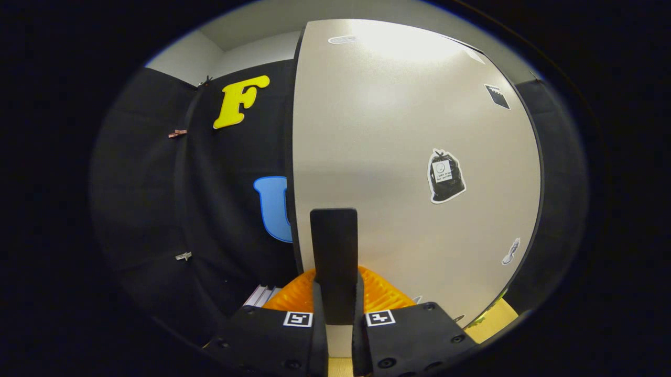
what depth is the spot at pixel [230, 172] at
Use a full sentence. Relative to the camera, the spot at pixel [230, 172] sits at a depth of 23.8 in.
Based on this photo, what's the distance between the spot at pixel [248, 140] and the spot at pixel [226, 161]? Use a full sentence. The spot at pixel [248, 140] and the spot at pixel [226, 161] are 5.9 in apart.
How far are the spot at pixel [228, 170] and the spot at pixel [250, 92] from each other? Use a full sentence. As the crow flies, the spot at pixel [228, 170] to the spot at pixel [250, 92] is 16.5 in.
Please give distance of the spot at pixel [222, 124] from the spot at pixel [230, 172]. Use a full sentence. The Euclidean distance from the spot at pixel [222, 124] to the spot at pixel [230, 172] measures 10.8 in.
